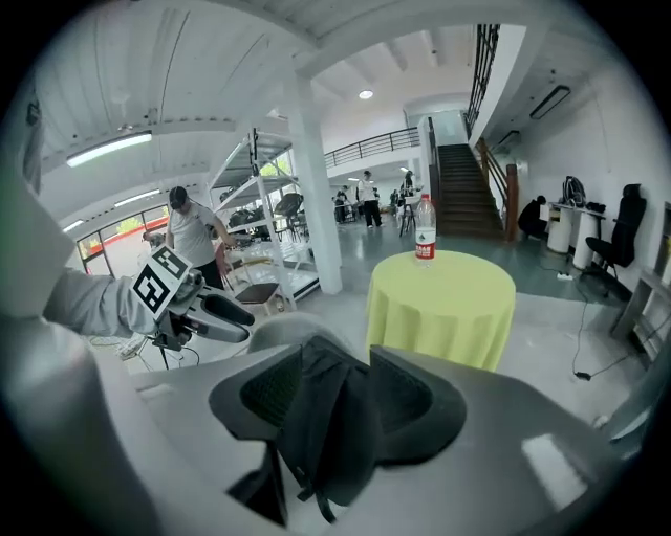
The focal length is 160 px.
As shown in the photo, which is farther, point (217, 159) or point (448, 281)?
point (217, 159)

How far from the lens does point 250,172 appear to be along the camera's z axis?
2051 millimetres

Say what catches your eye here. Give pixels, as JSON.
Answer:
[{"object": "bag", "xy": [327, 424]}]

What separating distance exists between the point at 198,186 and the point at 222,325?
252.07 inches

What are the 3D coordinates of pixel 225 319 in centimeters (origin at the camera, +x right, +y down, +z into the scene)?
(-17.2, 8.2, 21.3)

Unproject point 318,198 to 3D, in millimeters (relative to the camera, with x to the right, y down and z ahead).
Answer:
(-179, -711, 1539)

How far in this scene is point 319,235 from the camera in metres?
1.679

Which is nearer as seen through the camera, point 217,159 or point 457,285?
point 457,285

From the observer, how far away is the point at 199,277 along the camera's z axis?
0.225 m

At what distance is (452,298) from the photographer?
0.431 meters

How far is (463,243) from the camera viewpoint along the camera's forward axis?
2.157 meters

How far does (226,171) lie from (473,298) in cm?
270.3

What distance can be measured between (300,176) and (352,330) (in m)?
1.616

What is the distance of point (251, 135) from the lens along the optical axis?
1.072 meters

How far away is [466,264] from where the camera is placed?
2.032ft

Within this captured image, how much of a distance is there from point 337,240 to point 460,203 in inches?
117.05

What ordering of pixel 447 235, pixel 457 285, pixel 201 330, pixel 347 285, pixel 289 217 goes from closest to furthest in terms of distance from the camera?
pixel 201 330 → pixel 457 285 → pixel 289 217 → pixel 347 285 → pixel 447 235

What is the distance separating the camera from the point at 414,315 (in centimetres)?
44.1
